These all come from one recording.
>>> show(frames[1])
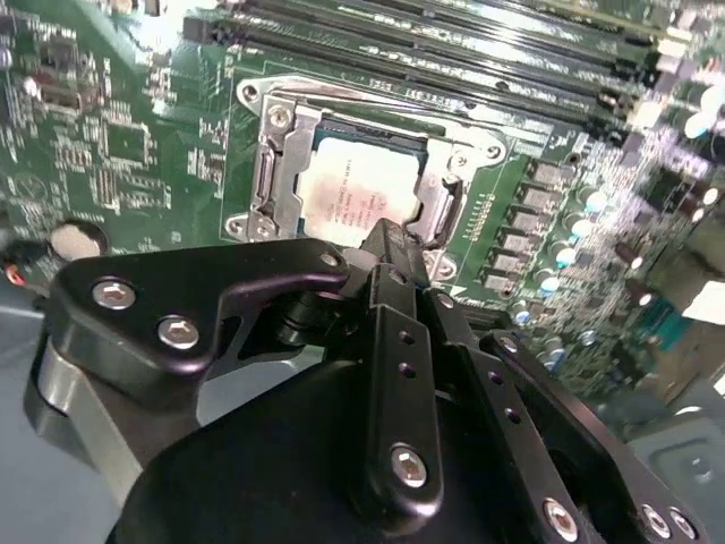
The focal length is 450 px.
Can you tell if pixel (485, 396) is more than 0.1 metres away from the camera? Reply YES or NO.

NO

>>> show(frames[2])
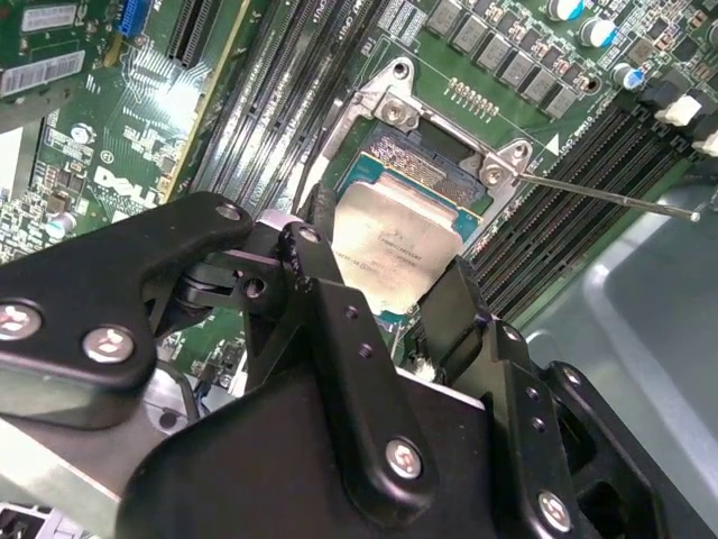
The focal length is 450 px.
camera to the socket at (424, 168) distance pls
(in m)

0.17 metres

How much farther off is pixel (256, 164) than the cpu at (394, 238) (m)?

0.03 metres

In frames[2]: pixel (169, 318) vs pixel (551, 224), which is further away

Pixel (551, 224)

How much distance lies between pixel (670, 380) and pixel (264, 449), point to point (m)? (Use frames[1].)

0.22 metres

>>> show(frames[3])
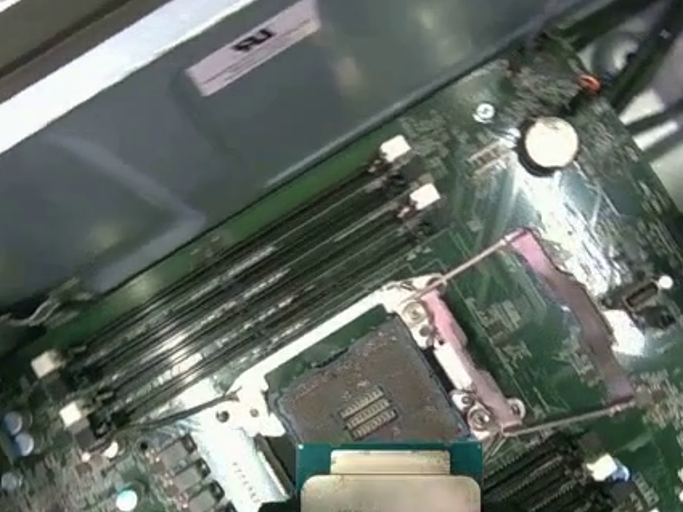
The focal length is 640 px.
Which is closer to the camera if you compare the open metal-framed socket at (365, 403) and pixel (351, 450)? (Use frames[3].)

Pixel (351, 450)

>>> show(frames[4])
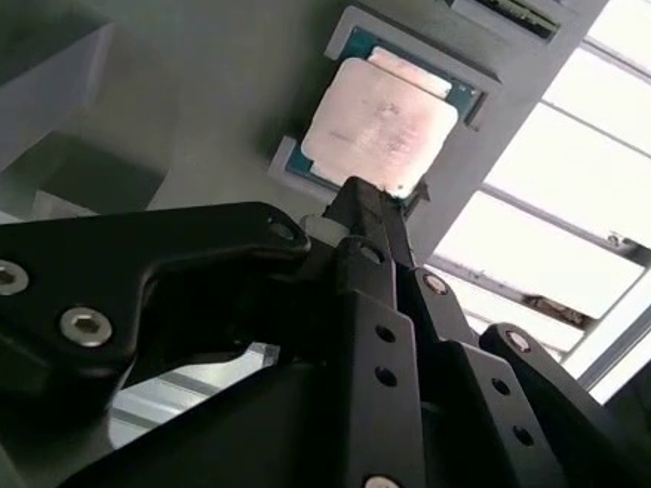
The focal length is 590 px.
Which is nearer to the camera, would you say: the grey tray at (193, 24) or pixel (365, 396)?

Pixel (365, 396)

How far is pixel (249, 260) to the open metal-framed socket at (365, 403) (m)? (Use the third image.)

0.07 metres

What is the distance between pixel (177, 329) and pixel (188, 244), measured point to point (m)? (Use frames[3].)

0.03 metres

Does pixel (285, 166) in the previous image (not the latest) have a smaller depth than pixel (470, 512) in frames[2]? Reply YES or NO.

NO

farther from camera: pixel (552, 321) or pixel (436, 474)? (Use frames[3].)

Pixel (552, 321)

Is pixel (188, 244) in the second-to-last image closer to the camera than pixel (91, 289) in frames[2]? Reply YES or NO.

NO

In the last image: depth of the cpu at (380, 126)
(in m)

0.20 metres

